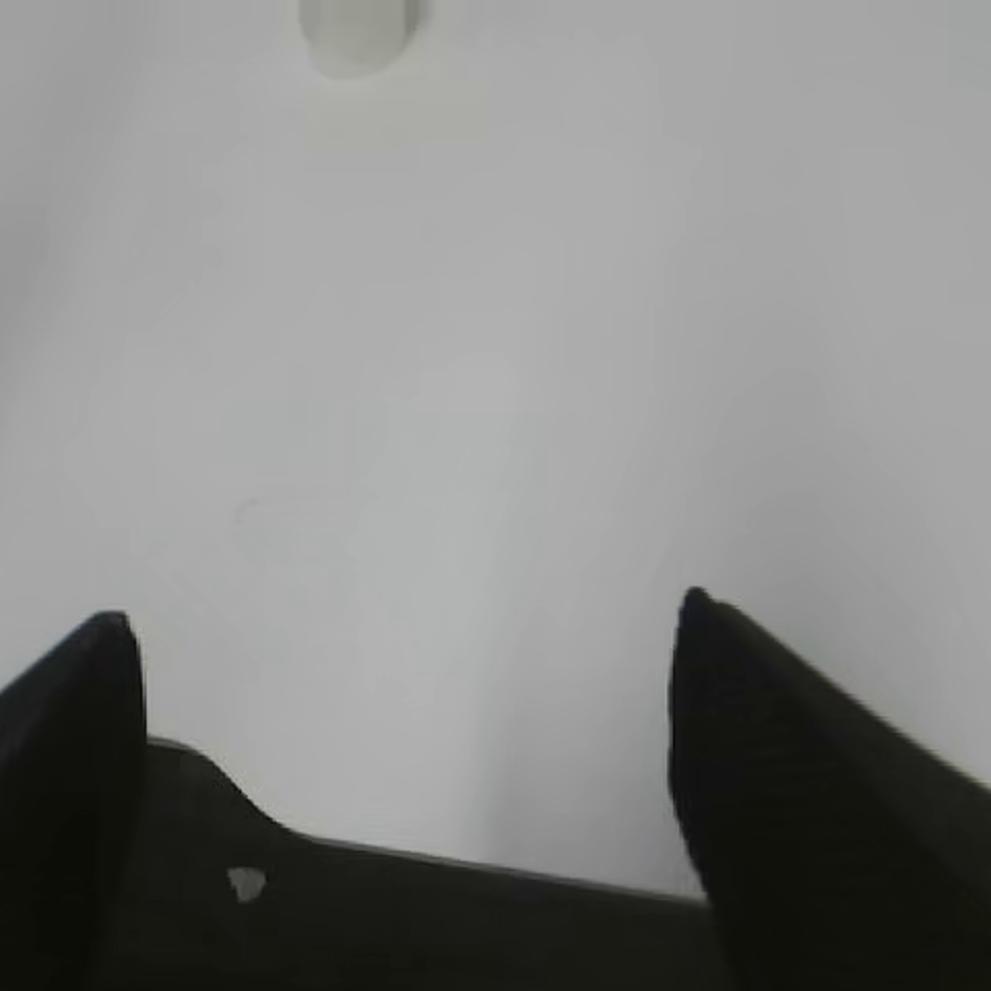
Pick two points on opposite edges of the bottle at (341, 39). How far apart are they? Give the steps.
True span: about 5.3 cm
Opposite edges: (306, 39), (407, 39)
Apparent span = 407 - 306 = 101 px
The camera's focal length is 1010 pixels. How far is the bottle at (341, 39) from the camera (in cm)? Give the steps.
Distance = focal length * true span / apparent span = 1010 * 5.3 / 101 = 53.0 cm
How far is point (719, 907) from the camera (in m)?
0.107
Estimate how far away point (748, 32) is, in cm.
51.6
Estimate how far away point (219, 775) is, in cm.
37.1
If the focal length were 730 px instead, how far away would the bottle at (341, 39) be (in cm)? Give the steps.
Distance = focal length * true span / apparent span = 730 * 5.3 / 101 = 38.3 cm
